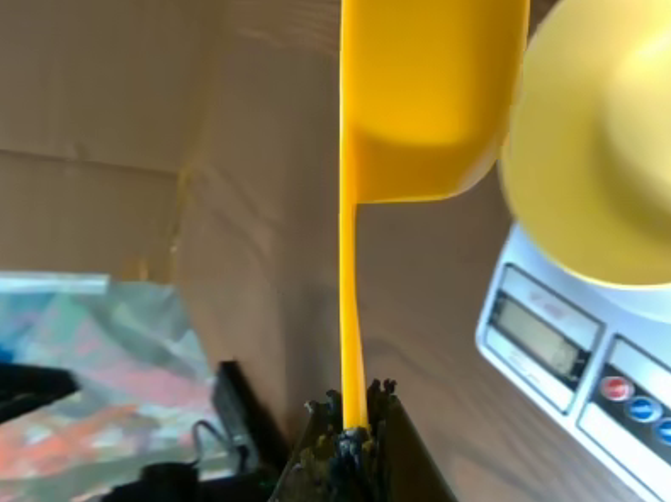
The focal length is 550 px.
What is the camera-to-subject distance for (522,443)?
0.317 m

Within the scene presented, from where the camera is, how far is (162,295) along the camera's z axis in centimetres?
103.3

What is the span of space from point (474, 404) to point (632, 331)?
0.435 feet

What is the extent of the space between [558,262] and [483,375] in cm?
15.8

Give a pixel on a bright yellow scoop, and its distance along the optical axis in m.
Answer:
(432, 61), 0.106 m

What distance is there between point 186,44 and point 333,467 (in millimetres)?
890

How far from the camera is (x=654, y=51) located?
0.214 meters

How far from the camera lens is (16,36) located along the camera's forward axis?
2.480 feet

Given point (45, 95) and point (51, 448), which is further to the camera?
point (51, 448)

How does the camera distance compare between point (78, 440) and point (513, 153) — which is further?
point (78, 440)

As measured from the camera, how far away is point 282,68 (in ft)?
2.088

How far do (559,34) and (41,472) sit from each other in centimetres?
119.7

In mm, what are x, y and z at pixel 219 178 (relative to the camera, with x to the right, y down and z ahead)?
(-167, -105, 802)

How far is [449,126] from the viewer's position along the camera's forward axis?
110mm

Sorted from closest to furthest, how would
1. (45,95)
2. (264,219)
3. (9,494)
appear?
(264,219)
(45,95)
(9,494)

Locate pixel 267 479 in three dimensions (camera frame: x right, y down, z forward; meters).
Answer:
(-0.066, 0.222, 0.538)

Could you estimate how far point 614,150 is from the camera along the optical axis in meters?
0.234

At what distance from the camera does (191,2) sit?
83.3cm
